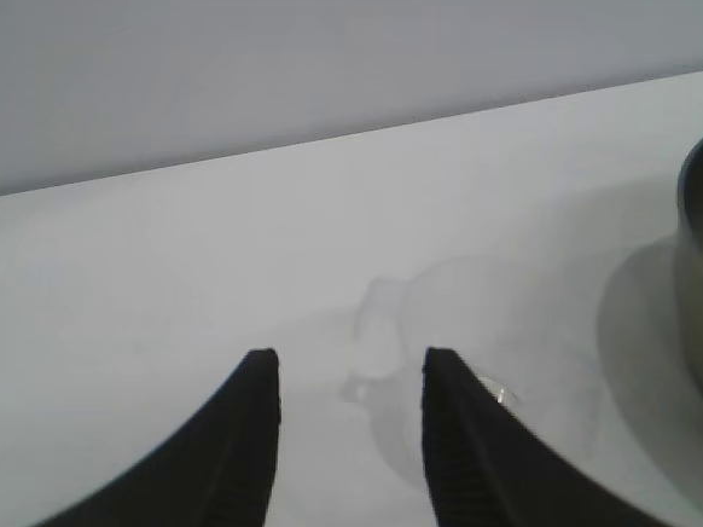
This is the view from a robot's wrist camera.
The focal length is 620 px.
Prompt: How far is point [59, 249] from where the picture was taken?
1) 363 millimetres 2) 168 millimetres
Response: 1

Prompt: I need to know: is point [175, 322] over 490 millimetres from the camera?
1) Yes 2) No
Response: 2

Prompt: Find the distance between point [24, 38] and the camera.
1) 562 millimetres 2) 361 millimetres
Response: 2

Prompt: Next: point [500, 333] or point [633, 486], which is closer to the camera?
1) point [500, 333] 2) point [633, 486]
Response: 2

